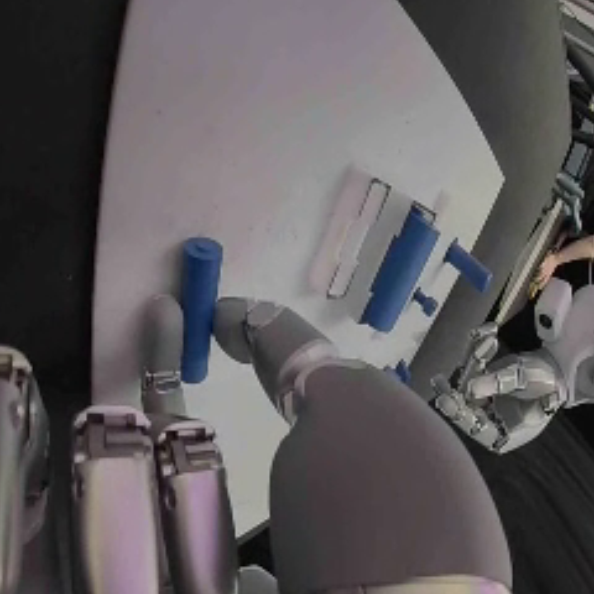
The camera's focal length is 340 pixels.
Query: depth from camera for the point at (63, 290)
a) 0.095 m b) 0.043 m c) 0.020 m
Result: a
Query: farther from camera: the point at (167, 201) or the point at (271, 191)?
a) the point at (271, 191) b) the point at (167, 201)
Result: a
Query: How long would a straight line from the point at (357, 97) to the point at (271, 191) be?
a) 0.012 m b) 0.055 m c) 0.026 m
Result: b
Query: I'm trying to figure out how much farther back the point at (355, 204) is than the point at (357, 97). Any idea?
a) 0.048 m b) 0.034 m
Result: b
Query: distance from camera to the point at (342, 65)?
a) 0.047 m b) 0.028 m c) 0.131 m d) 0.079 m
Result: c
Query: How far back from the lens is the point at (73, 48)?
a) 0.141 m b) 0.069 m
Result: b
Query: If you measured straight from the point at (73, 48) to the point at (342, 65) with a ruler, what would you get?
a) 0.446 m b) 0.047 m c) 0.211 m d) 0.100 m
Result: d
